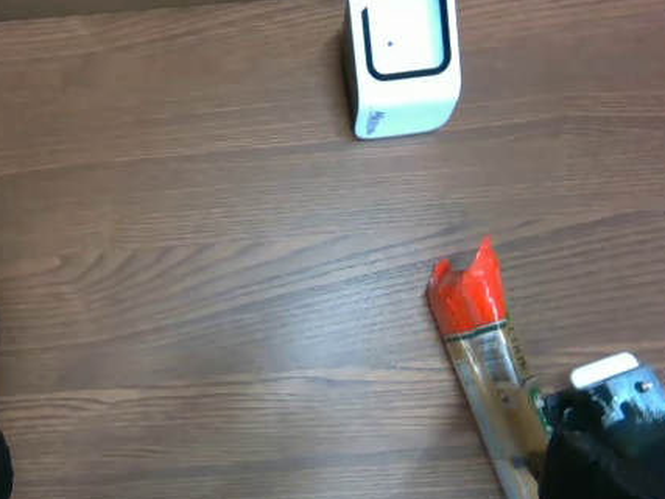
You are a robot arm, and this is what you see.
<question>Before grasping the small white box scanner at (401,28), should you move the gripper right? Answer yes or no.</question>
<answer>yes</answer>
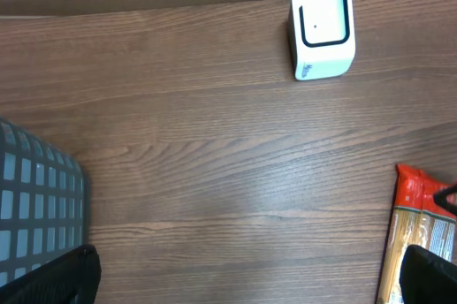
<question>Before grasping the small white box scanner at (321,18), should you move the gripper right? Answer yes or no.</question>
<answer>yes</answer>
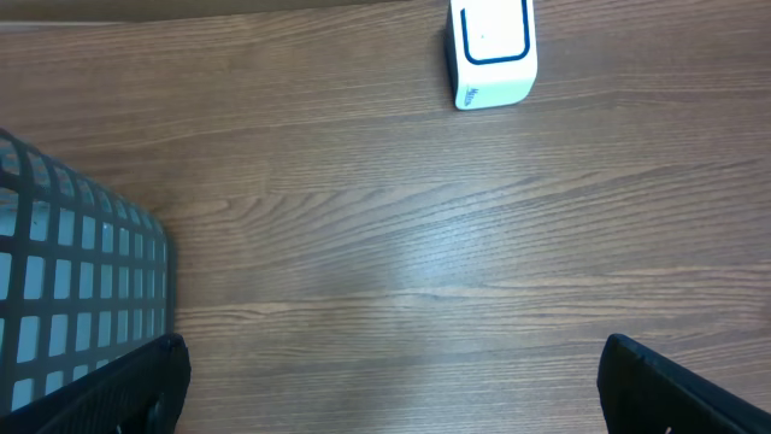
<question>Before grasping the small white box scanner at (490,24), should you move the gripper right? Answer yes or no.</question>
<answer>yes</answer>
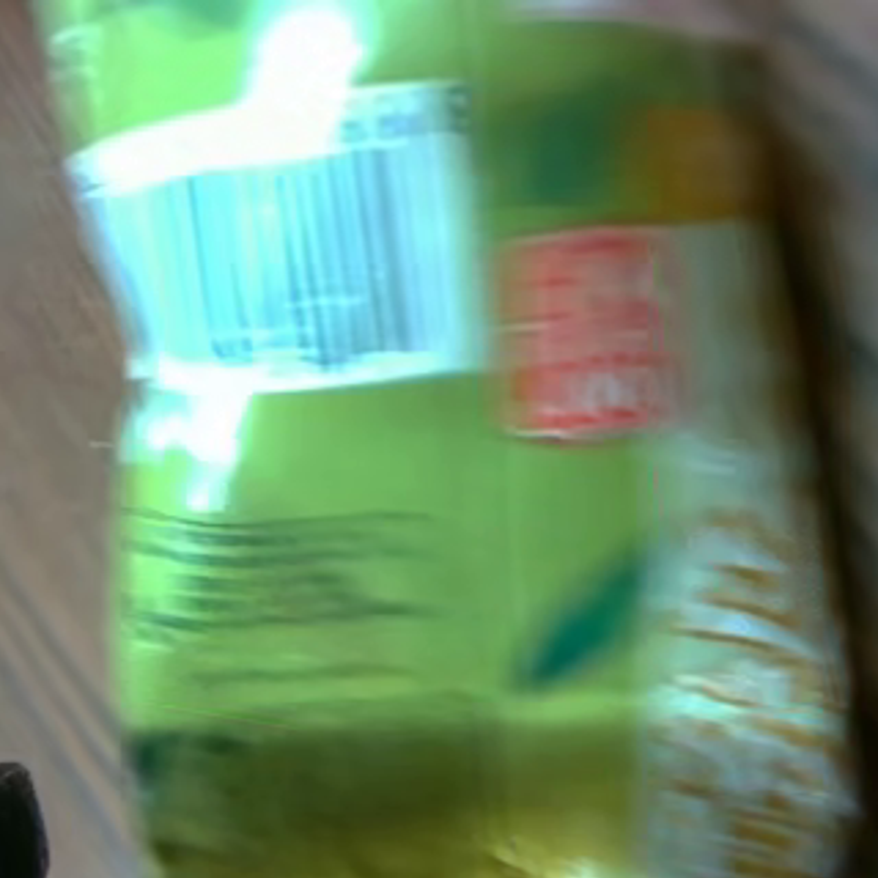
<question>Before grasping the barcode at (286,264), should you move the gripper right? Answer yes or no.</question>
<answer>no</answer>
